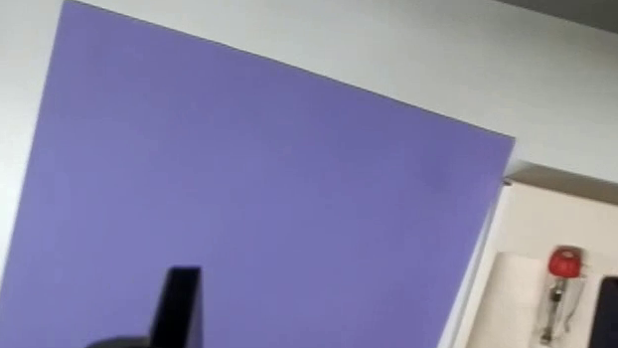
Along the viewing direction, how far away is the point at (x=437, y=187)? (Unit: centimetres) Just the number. 40.3
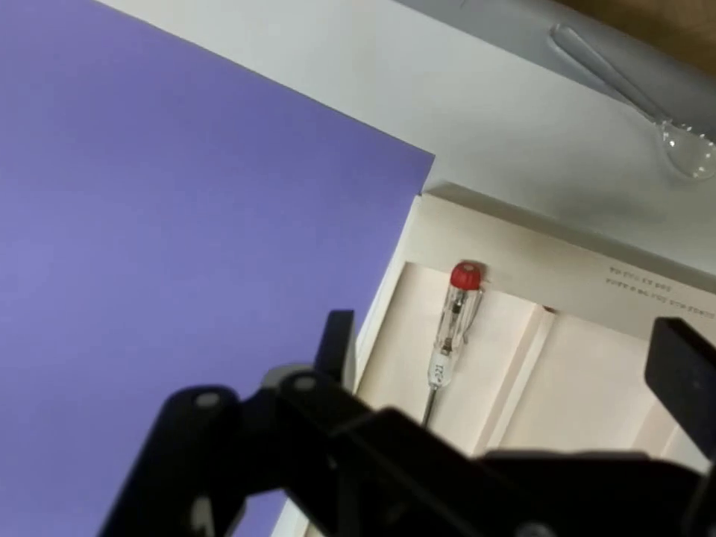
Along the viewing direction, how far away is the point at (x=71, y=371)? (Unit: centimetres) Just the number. 33.8
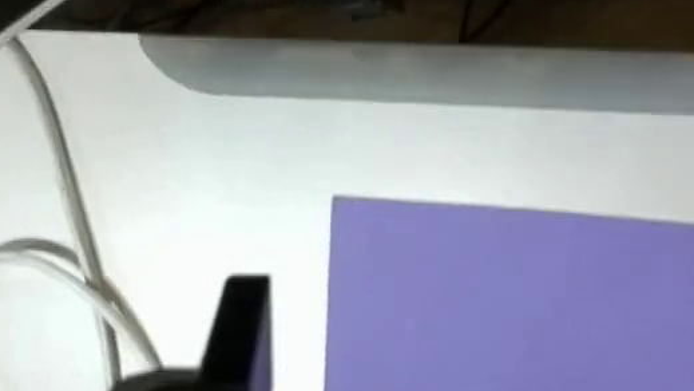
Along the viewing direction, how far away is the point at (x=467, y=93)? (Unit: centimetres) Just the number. 57.2
